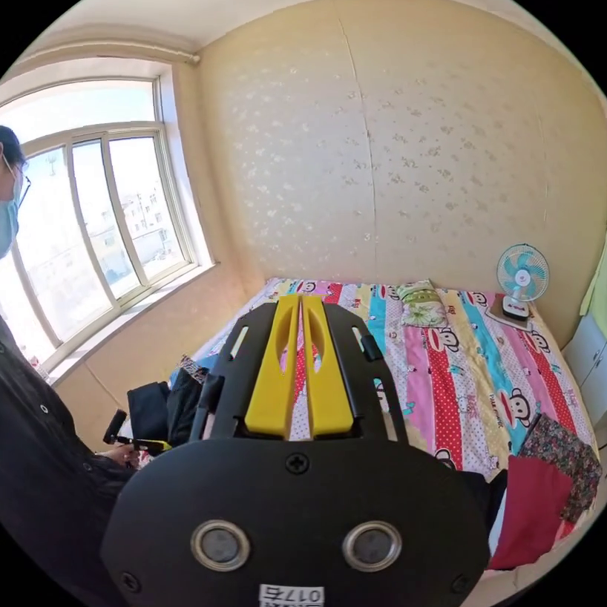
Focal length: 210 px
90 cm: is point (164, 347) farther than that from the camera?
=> Yes.
